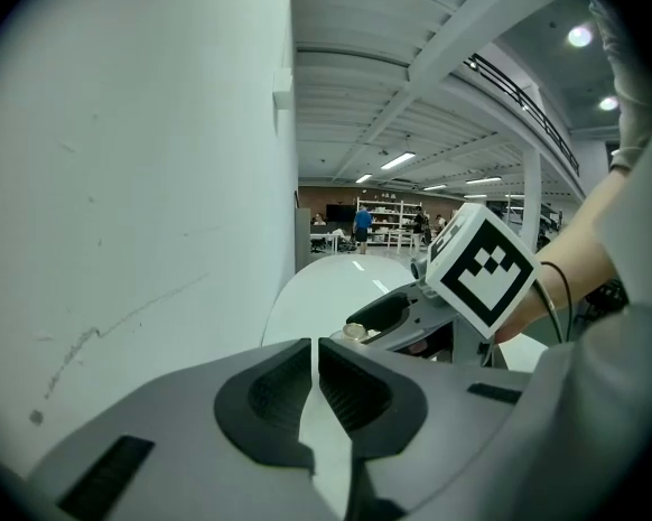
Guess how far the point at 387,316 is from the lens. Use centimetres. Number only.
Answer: 21.5
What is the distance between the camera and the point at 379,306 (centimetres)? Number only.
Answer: 22.2
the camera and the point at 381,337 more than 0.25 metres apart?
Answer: no
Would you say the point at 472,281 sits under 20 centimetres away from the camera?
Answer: yes
